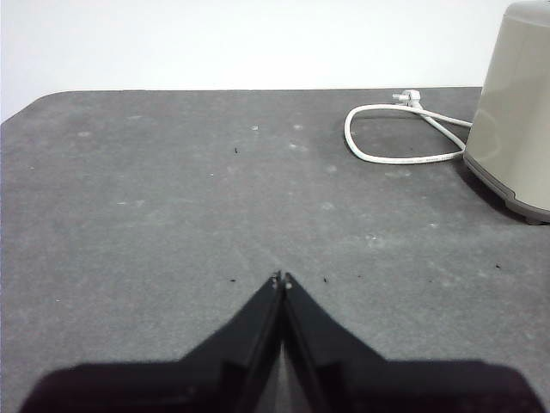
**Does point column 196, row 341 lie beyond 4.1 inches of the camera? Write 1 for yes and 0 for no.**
1

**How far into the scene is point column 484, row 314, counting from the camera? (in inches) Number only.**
11.2

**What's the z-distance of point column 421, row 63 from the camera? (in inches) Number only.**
30.3

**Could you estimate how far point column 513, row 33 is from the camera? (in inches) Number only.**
14.2

